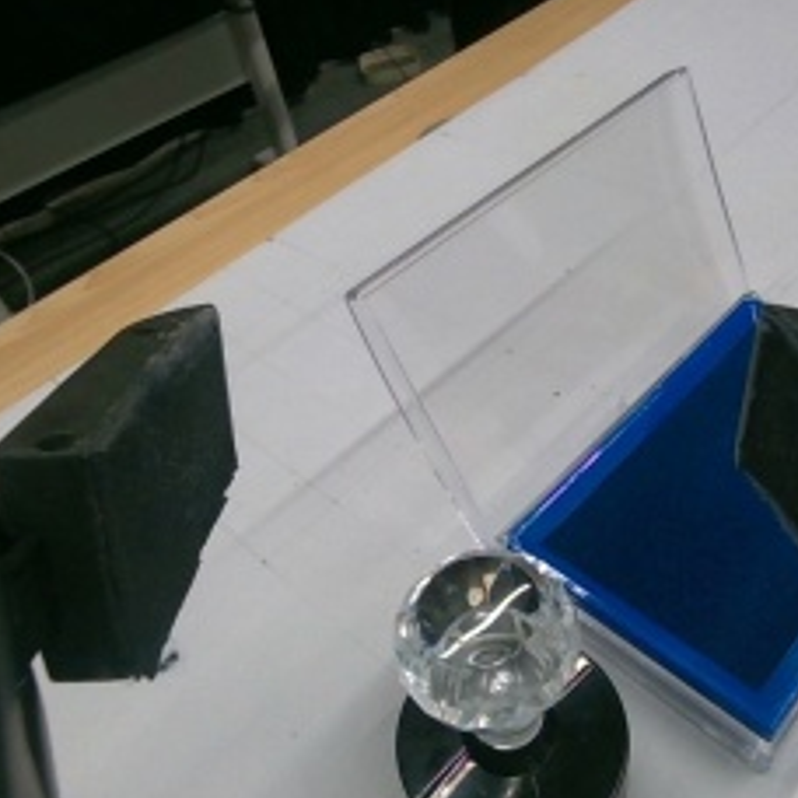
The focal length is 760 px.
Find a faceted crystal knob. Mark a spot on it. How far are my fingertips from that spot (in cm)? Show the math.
Where the fingertips would meet: pixel (482, 373), depth ~ 10.8 cm
Faceted crystal knob: pixel (488, 621), depth ~ 14.0 cm
Ahead = object depth - fingertip depth = 14.0 - 10.8 = 3.2 cm
Right of the fingertips ~ 0.2 cm
Down from the fingertips ~ 4.4 cm
Distance = sqrt(ahead**2 + right**2 + down**2) = sqrt(3.2**2 + 0.2**2 + 4.4**2) = 5.4 cm
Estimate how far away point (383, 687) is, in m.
0.207
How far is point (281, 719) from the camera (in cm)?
20.5
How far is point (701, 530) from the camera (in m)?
0.209
